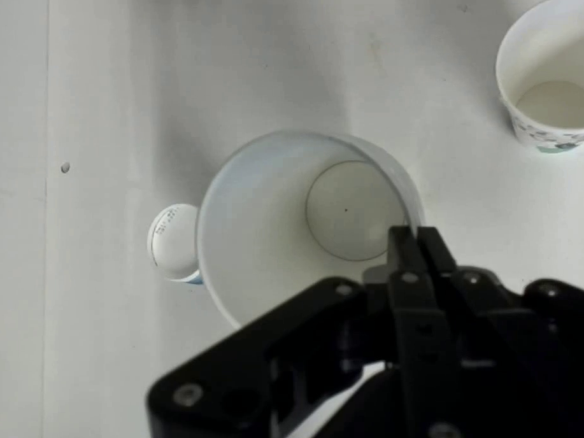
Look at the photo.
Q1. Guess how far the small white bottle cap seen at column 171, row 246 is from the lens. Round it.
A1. 14 inches.

